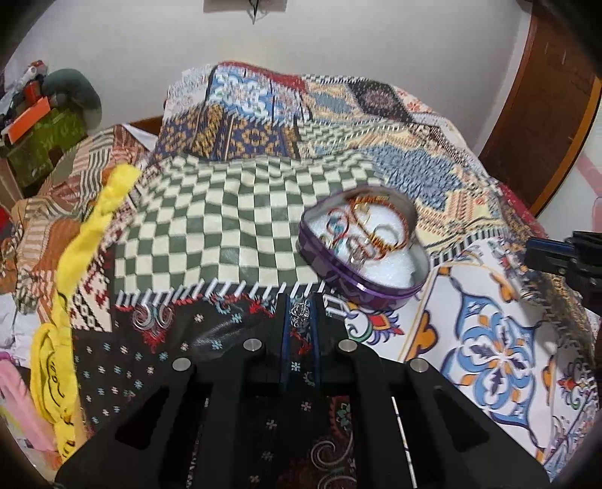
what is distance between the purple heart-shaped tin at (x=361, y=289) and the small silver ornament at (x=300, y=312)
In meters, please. approx 0.044 meters
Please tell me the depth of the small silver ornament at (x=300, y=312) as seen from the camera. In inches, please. Its depth is about 6.1 inches.
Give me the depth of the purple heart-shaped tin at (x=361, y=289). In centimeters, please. The purple heart-shaped tin at (x=361, y=289) sits about 14.5 centimeters away.
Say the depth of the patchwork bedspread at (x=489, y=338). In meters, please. 0.106 meters, roughly.
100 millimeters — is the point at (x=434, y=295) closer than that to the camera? No
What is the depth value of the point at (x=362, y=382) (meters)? 0.060 meters, roughly.
